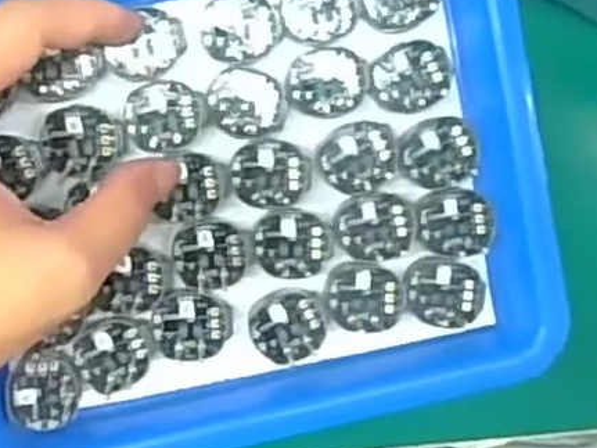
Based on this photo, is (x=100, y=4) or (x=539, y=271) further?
(x=539, y=271)

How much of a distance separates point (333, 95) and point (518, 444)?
23.2 centimetres

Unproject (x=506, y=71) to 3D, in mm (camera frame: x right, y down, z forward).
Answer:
(72, -53, 313)

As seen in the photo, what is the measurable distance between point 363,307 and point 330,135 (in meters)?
0.063

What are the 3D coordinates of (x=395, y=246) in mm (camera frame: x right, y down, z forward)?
(35, 8, 327)

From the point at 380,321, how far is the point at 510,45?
0.353 feet

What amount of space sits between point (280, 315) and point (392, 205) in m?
0.056

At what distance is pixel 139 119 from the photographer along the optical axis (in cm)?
30.9

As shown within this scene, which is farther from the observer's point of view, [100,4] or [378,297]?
[378,297]

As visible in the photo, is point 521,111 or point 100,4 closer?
point 100,4

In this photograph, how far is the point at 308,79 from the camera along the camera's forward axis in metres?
0.316

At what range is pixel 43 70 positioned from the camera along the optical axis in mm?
302

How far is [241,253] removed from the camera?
12.55 inches

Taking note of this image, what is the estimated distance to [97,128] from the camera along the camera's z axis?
30.4 centimetres

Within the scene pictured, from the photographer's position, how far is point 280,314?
324mm

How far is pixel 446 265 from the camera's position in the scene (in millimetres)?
330

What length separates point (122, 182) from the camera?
0.283m

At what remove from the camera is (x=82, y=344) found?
31.4 centimetres

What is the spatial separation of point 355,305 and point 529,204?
7.2 centimetres

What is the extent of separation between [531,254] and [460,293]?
1.14 inches

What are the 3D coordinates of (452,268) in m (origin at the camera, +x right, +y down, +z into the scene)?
(0.056, 0.016, 0.331)
